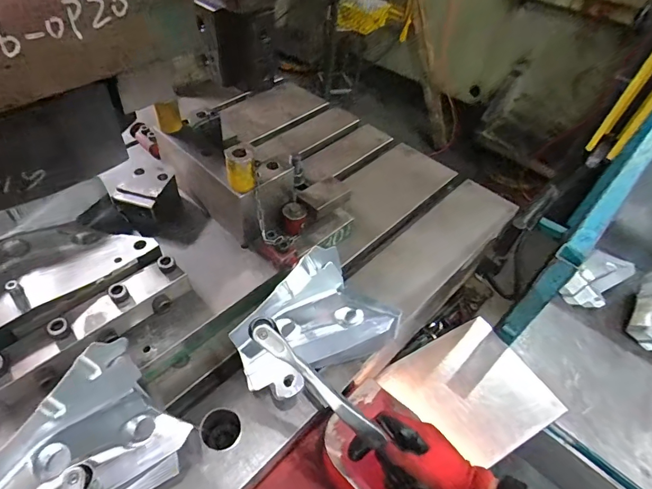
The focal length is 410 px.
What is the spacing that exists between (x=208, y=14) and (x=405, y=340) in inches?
27.00

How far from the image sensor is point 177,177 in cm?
69.4

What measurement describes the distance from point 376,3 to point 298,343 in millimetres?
2610

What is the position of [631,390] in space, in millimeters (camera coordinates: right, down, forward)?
(733, 354, 1058)

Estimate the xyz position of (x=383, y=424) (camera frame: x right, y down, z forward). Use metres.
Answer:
(0.060, 0.193, 0.443)

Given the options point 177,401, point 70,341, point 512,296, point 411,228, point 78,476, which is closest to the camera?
point 78,476

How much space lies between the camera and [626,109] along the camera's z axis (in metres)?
0.76

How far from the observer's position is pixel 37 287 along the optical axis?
49.7cm

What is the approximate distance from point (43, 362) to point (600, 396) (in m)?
1.17

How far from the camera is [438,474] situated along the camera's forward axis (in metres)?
0.41

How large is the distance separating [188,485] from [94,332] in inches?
8.54

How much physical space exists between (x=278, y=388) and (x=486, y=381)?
1.667 ft

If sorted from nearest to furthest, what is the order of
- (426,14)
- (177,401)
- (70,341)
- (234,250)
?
(70,341), (177,401), (234,250), (426,14)

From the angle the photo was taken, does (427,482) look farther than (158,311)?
No

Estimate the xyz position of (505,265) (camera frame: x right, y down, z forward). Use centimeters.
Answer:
(38.9, 4.6, 93.5)

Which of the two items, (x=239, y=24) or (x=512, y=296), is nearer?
(x=239, y=24)

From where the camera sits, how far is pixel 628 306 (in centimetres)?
124.0

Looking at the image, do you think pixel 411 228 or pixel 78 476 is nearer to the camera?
pixel 78 476

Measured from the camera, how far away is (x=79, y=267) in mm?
535

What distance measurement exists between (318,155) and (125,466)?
698 millimetres

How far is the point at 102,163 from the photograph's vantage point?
417 mm

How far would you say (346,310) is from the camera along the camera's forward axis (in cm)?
57.3

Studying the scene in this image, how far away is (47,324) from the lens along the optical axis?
1.543ft
